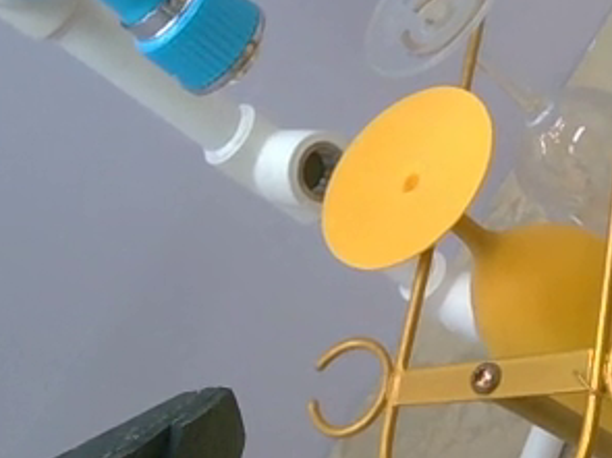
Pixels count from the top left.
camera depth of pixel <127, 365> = 69 cm.
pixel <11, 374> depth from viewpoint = 65 cm.
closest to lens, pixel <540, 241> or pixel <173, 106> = Pixel <540, 241>.
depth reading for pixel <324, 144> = 43 cm.
